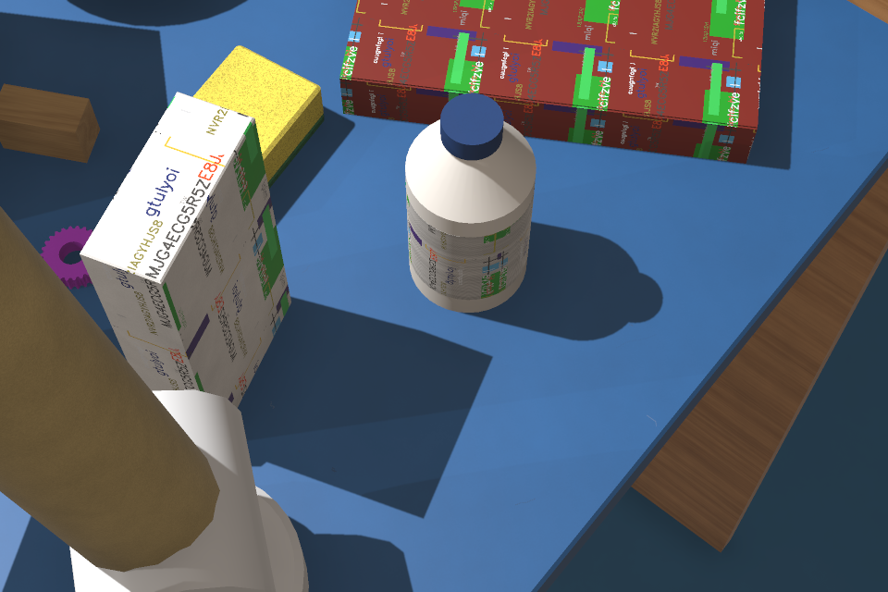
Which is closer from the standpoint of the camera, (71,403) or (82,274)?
(71,403)

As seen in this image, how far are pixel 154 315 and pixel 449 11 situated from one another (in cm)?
30.3

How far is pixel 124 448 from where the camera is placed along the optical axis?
49.5 centimetres

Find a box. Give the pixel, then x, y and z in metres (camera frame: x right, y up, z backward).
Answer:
(192, 254), at (-0.108, 0.018, -0.619)

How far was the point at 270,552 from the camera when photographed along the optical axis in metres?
0.69

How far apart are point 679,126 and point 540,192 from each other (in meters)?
0.09

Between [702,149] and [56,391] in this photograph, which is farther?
[702,149]

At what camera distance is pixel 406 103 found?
830mm

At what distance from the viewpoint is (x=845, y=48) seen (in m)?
0.87

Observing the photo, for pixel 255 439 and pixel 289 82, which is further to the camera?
pixel 289 82

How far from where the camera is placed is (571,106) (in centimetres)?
80.9

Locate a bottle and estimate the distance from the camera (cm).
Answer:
[469, 206], 69.9 cm

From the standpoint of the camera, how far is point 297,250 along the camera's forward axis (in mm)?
804

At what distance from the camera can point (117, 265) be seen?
1.966 ft

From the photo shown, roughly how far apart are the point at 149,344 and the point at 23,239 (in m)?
0.24

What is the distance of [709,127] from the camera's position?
2.645 ft

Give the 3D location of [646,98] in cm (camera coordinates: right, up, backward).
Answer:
(11.4, 11.1, -81.1)

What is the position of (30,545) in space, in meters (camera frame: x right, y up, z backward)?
(-0.207, -0.125, -0.723)

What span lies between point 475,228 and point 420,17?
0.611 ft
